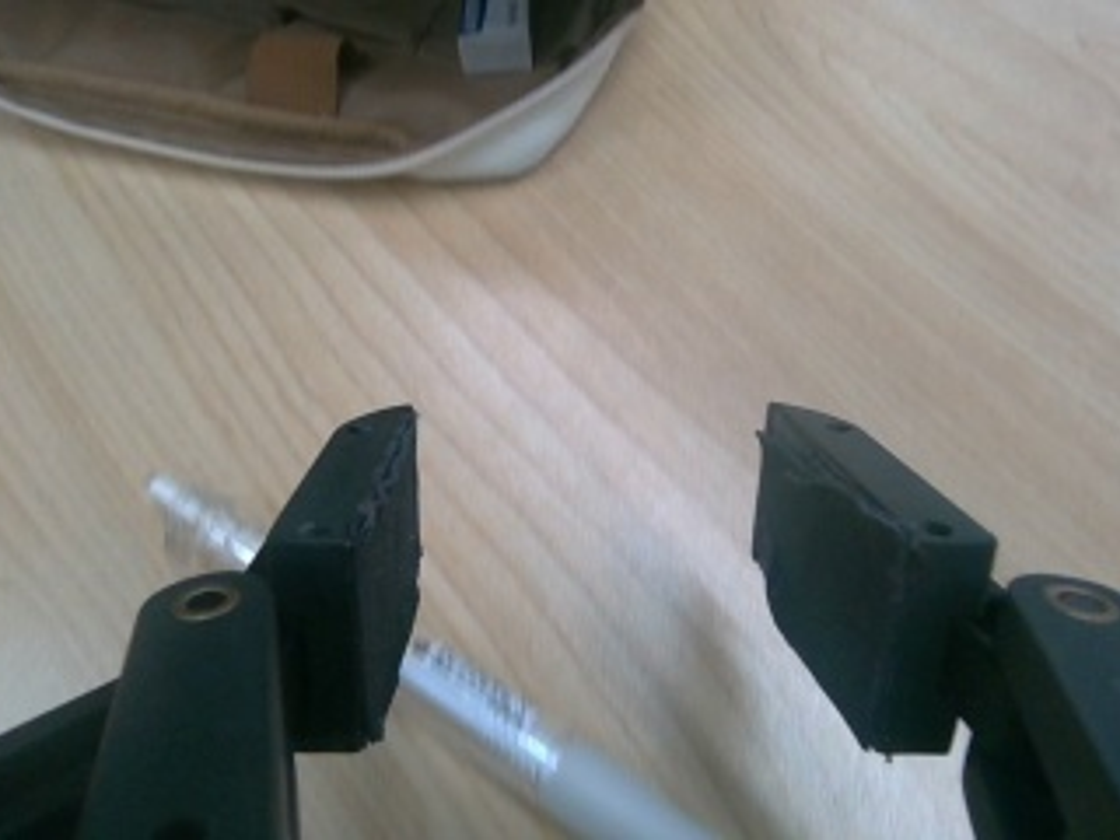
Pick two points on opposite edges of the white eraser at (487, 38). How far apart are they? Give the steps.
True span: about 1.7 cm
Opposite edges: (460, 38), (530, 38)
Span in the image = 530 - 460 = 70 px
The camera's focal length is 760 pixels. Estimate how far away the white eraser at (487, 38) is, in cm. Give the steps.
Distance from the camera = focal length * true span / span in the image = 760 * 1.7 / 70 = 18.5 cm
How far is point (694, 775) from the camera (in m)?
0.123
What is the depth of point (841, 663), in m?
0.081
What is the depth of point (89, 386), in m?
0.171
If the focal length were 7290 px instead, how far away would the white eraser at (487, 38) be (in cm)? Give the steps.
Distance from the camera = focal length * true span / span in the image = 7290 * 1.7 / 70 = 177.0 cm
